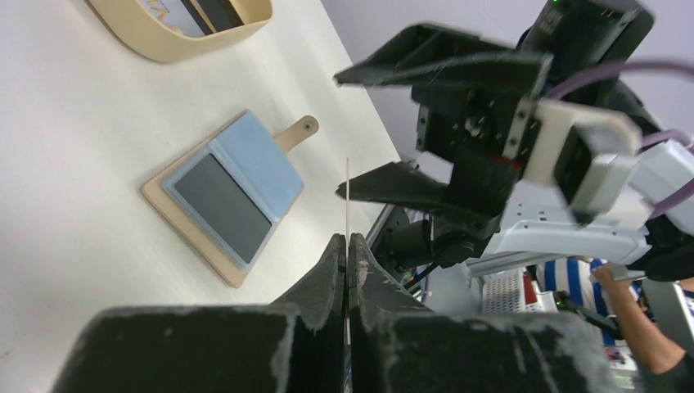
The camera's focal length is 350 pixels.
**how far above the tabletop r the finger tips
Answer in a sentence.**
I'd estimate 15.6 cm.

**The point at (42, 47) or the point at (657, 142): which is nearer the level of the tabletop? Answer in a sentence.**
It's the point at (42, 47).

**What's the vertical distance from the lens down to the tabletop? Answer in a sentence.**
The camera is at 23.5 cm.

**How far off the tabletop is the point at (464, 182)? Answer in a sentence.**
Its height is 17.8 cm.

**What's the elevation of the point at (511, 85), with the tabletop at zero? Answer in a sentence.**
Its height is 23.3 cm.

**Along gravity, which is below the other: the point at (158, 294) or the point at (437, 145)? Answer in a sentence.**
The point at (158, 294) is lower.

